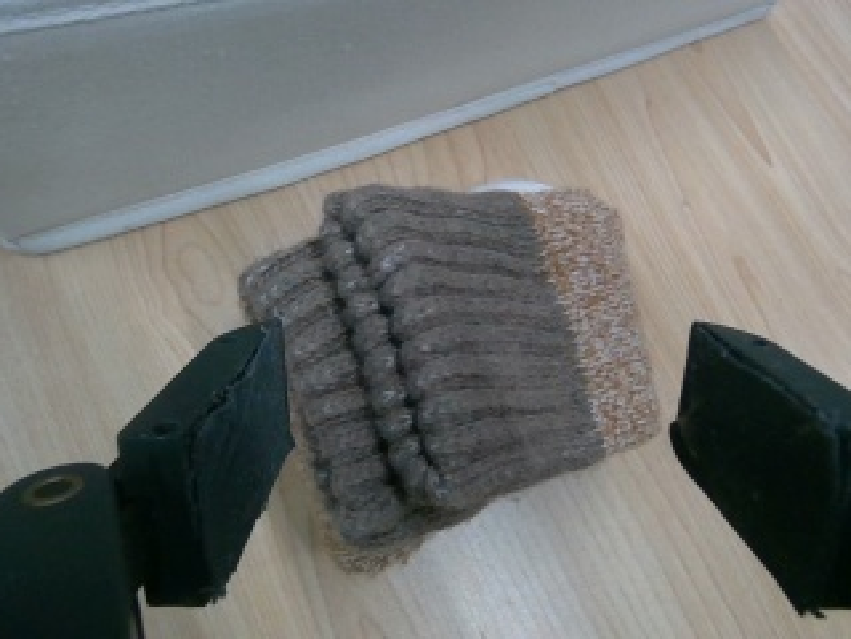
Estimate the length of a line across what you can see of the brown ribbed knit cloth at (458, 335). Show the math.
True span ≈ 8.1 cm
Edges: (405, 190), (514, 488)
Apparent span = √((514 − 405)² + (488 − 190)²) = 317 px
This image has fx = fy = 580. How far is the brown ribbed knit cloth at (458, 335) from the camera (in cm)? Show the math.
Depth = focal length × true span / apparent span = 580 × 8.1 / 317 = 14.8 cm
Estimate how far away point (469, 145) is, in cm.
25.6
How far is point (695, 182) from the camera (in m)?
0.283
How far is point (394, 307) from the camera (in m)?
0.138
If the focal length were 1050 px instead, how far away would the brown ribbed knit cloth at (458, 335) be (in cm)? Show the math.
Depth = focal length × true span / apparent span = 1050 × 8.1 / 317 = 26.8 cm
